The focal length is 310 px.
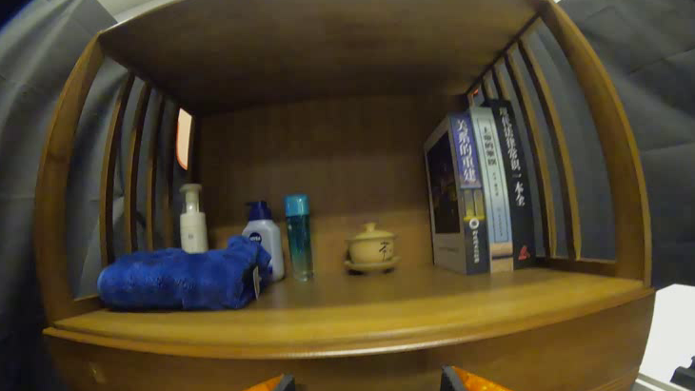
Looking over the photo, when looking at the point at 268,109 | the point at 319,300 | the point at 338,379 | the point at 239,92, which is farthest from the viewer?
the point at 268,109

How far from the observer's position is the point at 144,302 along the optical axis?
0.231m

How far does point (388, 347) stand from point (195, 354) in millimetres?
123

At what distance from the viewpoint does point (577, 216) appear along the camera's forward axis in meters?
0.269

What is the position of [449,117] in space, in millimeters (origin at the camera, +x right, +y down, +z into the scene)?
(133, -124, 383)

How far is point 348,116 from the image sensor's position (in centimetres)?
56.3

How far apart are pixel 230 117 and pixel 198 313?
46.6 centimetres

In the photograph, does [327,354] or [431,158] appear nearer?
[327,354]

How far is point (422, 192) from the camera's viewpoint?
0.532m

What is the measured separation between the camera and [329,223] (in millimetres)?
528

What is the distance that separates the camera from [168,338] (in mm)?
162

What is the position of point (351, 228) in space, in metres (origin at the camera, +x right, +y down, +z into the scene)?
(0.007, 0.065, 0.525)

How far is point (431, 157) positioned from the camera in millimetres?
480

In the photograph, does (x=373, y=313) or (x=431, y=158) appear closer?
(x=373, y=313)

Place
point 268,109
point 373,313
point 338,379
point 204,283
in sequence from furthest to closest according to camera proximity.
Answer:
point 268,109 > point 204,283 > point 373,313 > point 338,379

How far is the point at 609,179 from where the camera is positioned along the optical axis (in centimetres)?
20.8

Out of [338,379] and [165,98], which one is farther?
[165,98]

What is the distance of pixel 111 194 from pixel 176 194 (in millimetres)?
168

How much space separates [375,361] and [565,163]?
30.8cm

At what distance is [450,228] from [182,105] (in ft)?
1.721

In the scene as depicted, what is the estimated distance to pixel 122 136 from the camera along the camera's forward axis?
32.6 centimetres

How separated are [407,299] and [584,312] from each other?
15.3 centimetres

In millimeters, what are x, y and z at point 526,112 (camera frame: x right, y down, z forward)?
(232, -138, 344)
